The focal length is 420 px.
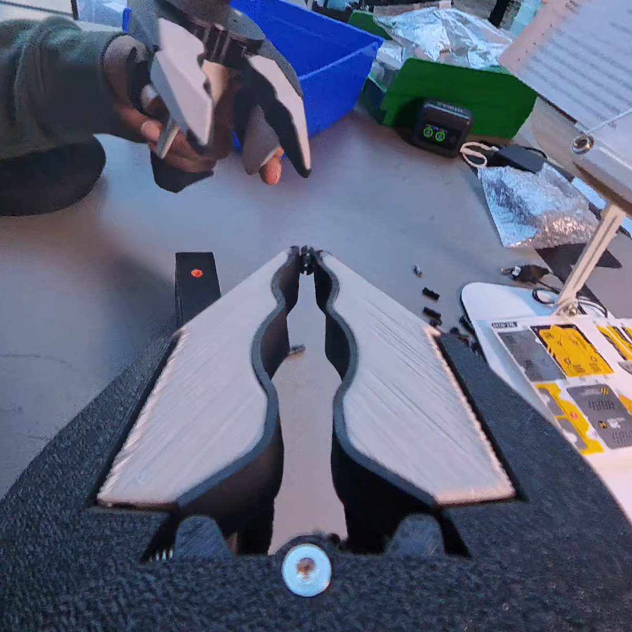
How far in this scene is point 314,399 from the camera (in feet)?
0.953

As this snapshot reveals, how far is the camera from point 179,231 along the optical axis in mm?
372

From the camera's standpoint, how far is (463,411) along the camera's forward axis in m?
0.079

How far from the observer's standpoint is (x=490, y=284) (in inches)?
16.49

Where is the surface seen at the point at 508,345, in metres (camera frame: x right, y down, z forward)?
(0.160, 0.023, 0.358)

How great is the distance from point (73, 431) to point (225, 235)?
1.070ft

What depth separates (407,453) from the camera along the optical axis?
72mm

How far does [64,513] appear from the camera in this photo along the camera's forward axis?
2.46 inches

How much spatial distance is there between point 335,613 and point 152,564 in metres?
0.023

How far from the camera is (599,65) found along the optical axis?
28.0cm

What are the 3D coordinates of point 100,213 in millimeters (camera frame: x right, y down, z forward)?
(-187, -90, 362)

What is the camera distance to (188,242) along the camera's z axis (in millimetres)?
363

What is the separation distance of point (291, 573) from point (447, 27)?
0.820 m

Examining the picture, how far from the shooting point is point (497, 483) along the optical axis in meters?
0.068

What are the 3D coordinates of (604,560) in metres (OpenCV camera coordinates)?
(0.038, 0.032, 0.059)
